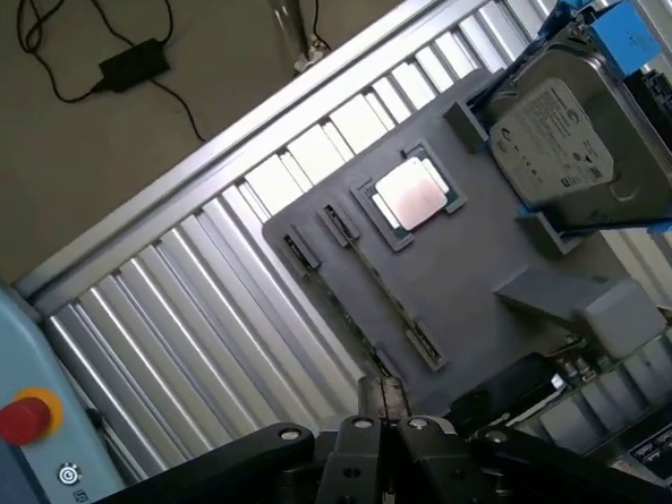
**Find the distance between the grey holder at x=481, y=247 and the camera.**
About 13.1 in from the camera.

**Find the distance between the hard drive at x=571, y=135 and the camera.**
About 8.9 in from the camera.

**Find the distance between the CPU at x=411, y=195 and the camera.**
About 12.6 in from the camera.

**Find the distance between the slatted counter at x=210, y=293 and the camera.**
About 13.7 in from the camera.

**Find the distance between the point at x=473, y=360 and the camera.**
About 13.2 in from the camera.

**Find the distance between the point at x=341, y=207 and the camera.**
About 13.1 in from the camera.

